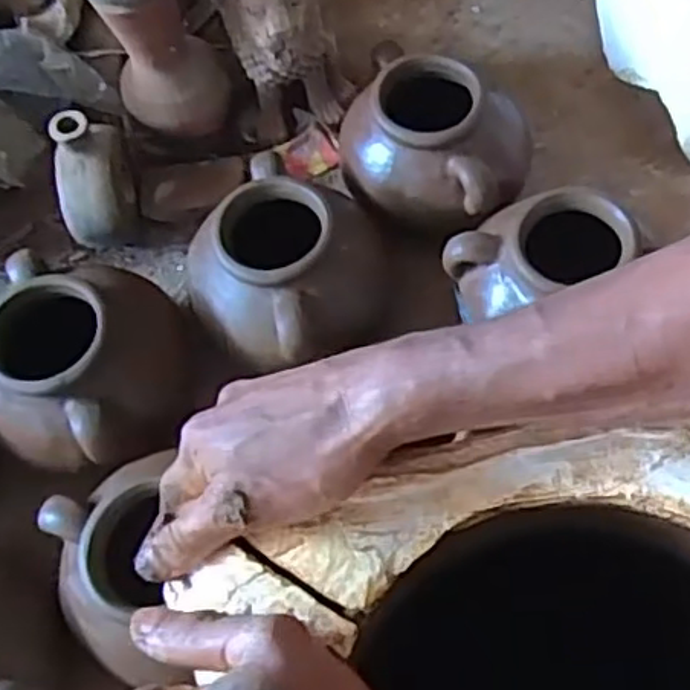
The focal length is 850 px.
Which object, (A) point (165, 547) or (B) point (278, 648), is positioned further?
(A) point (165, 547)

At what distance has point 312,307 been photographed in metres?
1.090

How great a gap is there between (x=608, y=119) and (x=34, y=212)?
3.110 ft

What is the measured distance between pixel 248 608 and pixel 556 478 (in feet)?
0.462

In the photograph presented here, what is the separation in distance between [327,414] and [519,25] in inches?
50.61

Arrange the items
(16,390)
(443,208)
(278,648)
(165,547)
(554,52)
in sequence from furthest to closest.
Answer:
(554,52) → (443,208) → (16,390) → (165,547) → (278,648)

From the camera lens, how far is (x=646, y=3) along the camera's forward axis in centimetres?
119.6

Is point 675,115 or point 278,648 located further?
point 675,115

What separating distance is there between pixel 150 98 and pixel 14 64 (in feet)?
0.770

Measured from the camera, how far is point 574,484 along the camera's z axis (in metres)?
0.368

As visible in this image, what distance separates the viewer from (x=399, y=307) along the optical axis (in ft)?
3.781

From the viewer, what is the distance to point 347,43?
4.874ft

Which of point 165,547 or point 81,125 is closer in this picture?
point 165,547

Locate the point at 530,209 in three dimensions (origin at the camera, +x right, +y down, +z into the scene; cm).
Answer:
(24.1, -17.5, 107.2)

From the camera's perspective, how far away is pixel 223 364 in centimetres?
115.8

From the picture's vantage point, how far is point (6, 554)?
1.083 meters

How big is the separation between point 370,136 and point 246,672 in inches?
39.18

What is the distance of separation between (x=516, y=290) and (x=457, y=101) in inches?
12.49

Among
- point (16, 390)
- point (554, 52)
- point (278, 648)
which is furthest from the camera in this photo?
point (554, 52)

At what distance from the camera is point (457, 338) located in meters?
0.341

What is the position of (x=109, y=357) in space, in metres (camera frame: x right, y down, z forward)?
(-0.295, 0.014, 1.110)

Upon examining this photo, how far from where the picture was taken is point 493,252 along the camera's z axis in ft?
3.542

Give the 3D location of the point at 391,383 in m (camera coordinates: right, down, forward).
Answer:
(0.019, 0.015, 0.343)
